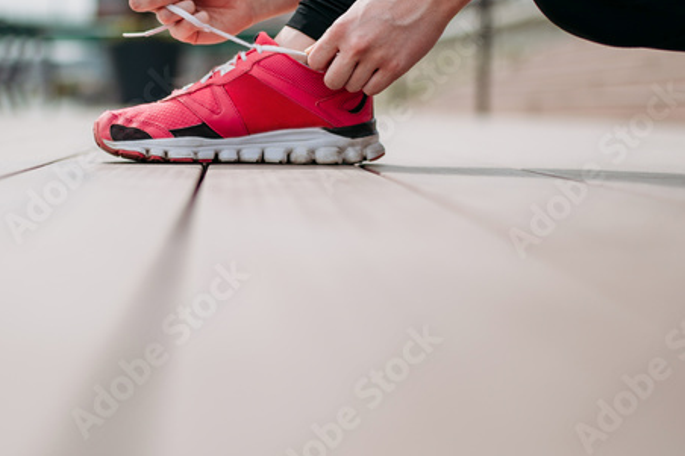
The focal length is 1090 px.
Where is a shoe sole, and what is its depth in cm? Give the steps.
Position in the image: (255, 149)
Endpoints: (97, 146), (385, 149)
Span in pixels = sqrt((385 - 97)**2 + (149 - 146)**2) = 288 px
Real span ~ 26.0 cm
Depth = focal length * real span / span in pixels = 1090 * 26.0 / 288 = 98.4 cm
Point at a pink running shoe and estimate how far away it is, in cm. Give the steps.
Position in the image: (247, 117)
Endpoints: (93, 129), (372, 111)
Span in pixels = sqrt((372 - 93)**2 + (129 - 111)**2) = 280 px
Real span ~ 25.2 cm
Depth = focal length * real span / span in pixels = 1090 * 25.2 / 280 = 98.1 cm
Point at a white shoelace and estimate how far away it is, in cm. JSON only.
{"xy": [214, 31], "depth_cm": 102.7}
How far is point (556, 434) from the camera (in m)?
0.38
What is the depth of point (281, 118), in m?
0.97
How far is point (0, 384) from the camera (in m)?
0.39
